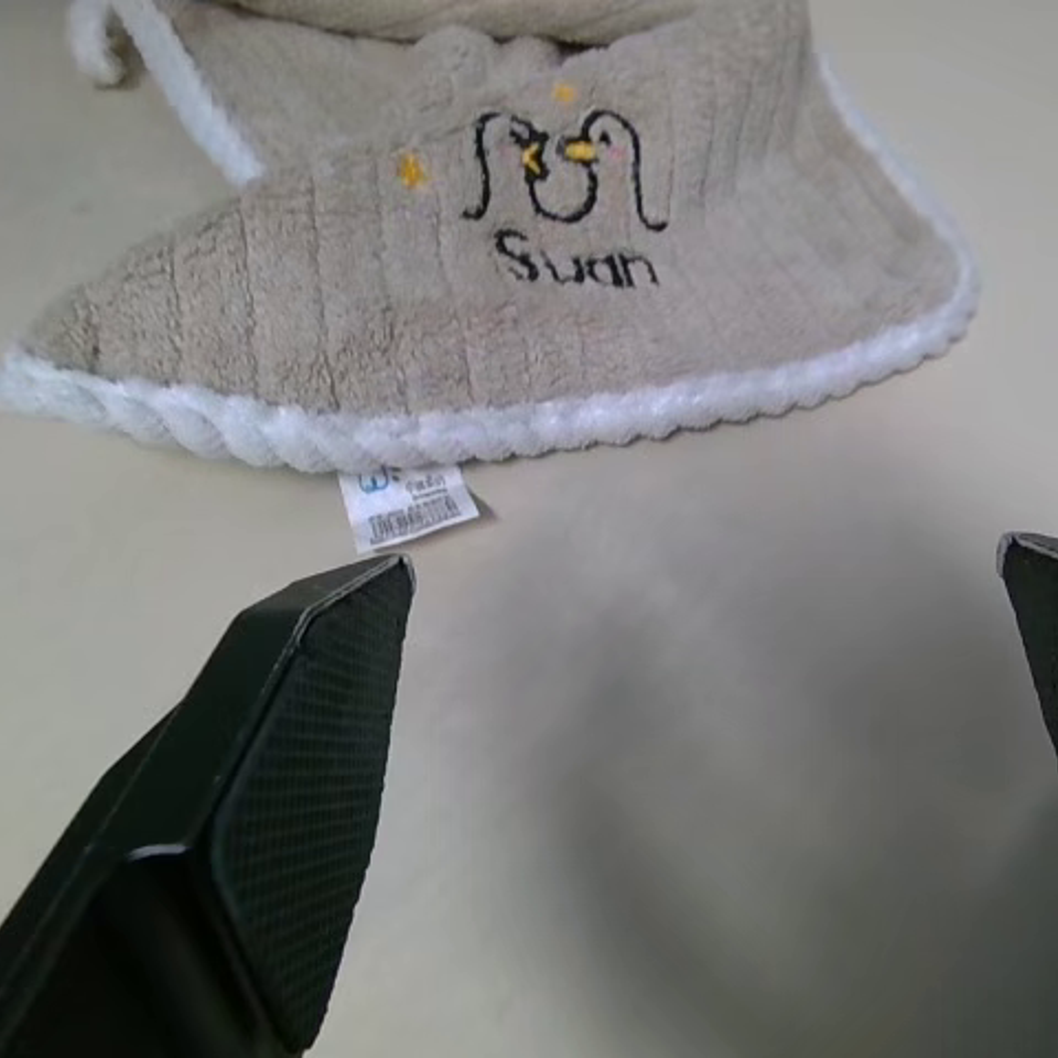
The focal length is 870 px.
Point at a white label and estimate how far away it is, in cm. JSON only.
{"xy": [393, 505], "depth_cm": 16.8}
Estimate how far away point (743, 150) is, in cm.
23.7
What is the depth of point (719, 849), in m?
0.139
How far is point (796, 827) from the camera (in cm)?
14.2
